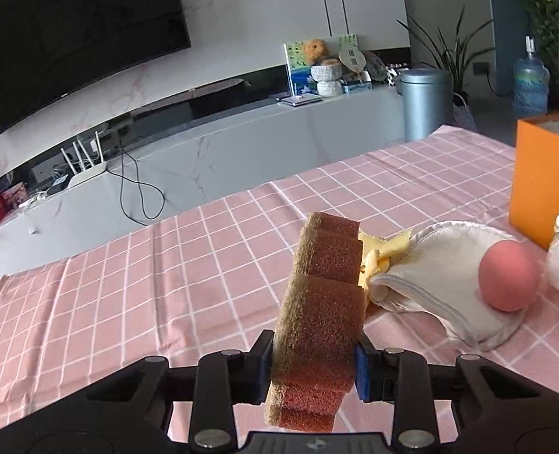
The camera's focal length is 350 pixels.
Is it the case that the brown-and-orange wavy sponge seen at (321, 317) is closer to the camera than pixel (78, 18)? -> Yes.
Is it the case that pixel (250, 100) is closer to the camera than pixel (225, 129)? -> No.
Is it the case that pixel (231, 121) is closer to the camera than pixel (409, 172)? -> No.
